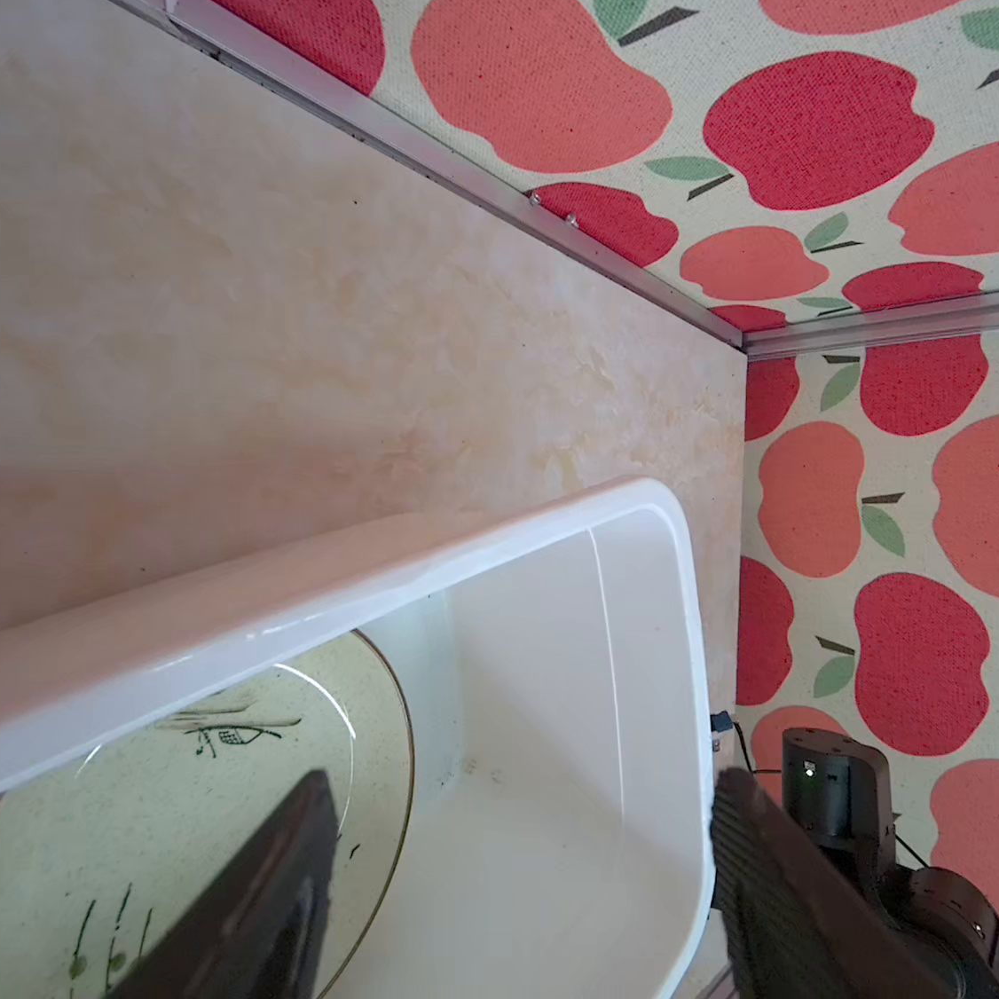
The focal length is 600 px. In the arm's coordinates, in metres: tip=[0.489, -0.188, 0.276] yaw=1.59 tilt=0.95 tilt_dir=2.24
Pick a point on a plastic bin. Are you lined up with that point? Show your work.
Plastic bin: at (567, 634)
Spot straight below the gripper: (104, 598)
Gap right in the image ≈ 0.215 m
Gap up in the image ≈ -0.039 m
Image right, in the arm's axes = (cos(yaw), sin(yaw)) = (cos(1.59), sin(1.59)) = (-0.019, 1.000)
Image up, in the arm's axes = (-sin(yaw), cos(yaw)) = (-1.000, -0.019)
Move = gap right * image right + gap up * image up = 0.215 * (-0.019, 1.000) + (-0.039) * (-1.000, -0.019) = (0.035, 0.216) m
Goal = tip + move = (0.489, -0.188) + (0.035, 0.216) = (0.524, 0.028) m
Distance to move = sqrt(0.035^2 + 0.216^2) = 0.219 m
Lined up (within 0.02 m)? 0.219 >= 0.02, so no
